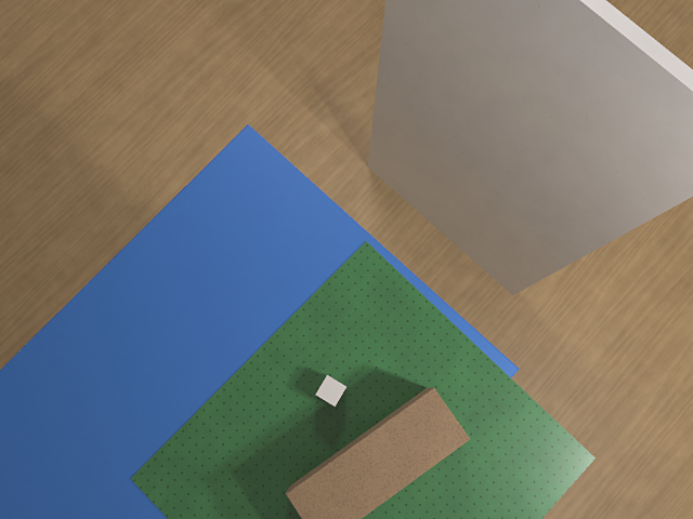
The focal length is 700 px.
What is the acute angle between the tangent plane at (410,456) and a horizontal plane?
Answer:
0°
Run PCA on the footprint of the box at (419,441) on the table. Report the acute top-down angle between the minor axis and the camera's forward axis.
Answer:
35°
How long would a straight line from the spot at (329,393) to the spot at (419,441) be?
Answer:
13.3 cm
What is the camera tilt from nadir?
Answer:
10°
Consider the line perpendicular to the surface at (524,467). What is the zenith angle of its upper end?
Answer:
0°
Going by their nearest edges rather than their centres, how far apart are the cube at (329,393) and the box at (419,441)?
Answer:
5.1 cm
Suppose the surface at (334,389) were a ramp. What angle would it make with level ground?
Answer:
0°
